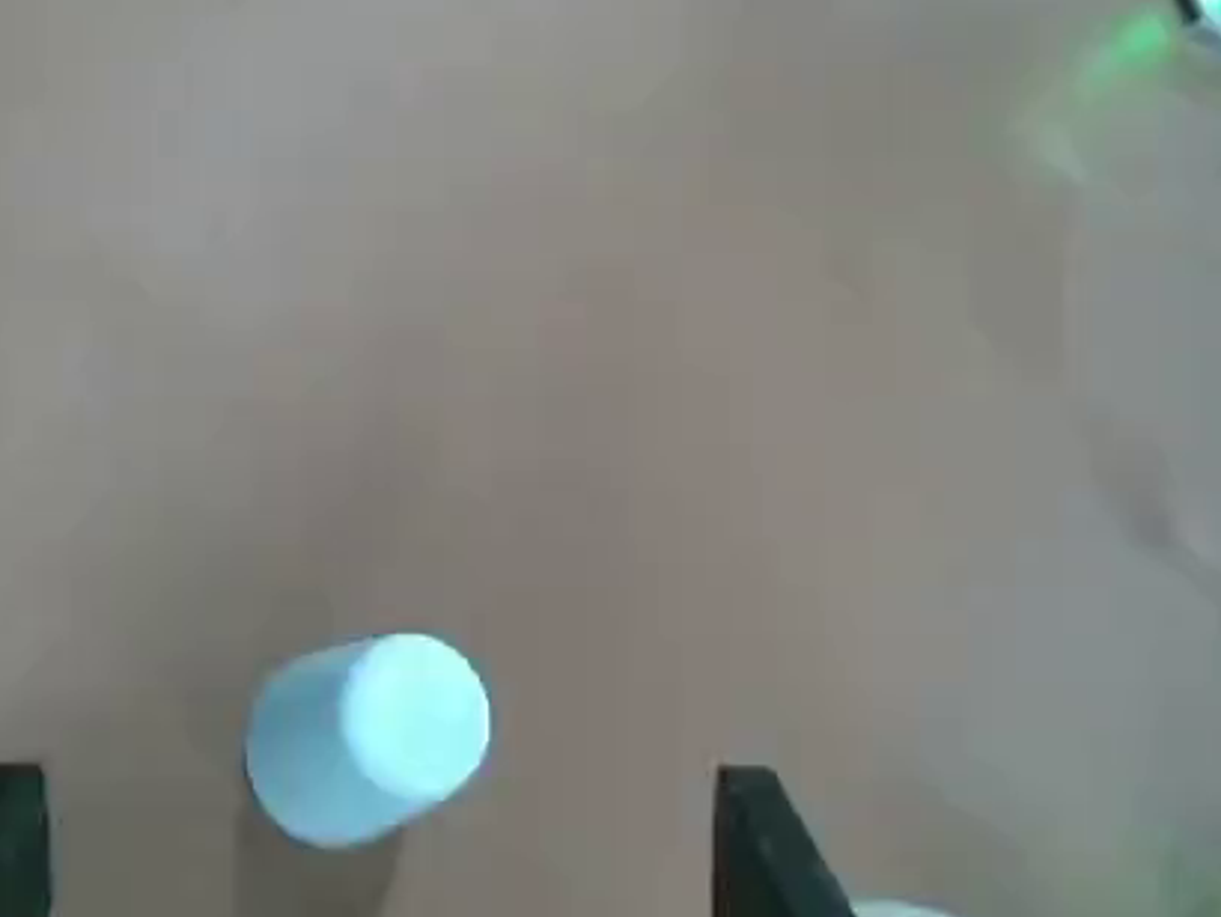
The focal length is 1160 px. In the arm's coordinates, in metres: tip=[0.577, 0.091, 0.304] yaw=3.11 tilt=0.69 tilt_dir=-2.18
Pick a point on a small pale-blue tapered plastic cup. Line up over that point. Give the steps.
Small pale-blue tapered plastic cup: pixel (367, 733)
Going straight down, the gripper lands at: (83, 882)
Offset right in the image ≈ 0.077 m
Offset up in the image ≈ 0.046 m
Image right, in the arm's axes = (cos(yaw), sin(yaw)) = (cos(3.11), sin(3.11)) = (-1.000, 0.032)
Image up, in the arm's axes = (-sin(yaw), cos(yaw)) = (-0.032, -1.000)
Move = offset right × image right + offset up × image up = 0.077 × (-1.000, 0.032) + 0.046 × (-0.032, -1.000) = (-0.078, -0.044) m
New position = tip + move = (0.577, 0.091) + (-0.078, -0.044) = (0.499, 0.047) m
Length of the move = √((-0.078)² + (-0.044)²) = 0.090 m
Lined up before moving (within 0.02 m)? 0.090 ≥ 0.02, so no
